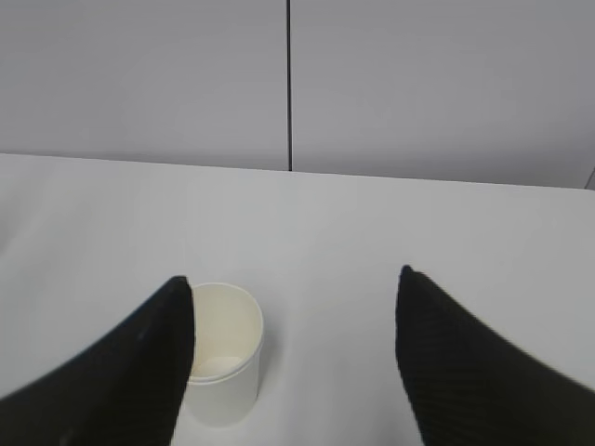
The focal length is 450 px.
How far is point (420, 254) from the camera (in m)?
0.47
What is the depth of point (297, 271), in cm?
45.3
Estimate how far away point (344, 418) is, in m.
0.35
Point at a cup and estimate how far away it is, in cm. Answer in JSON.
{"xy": [221, 390], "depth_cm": 29.0}
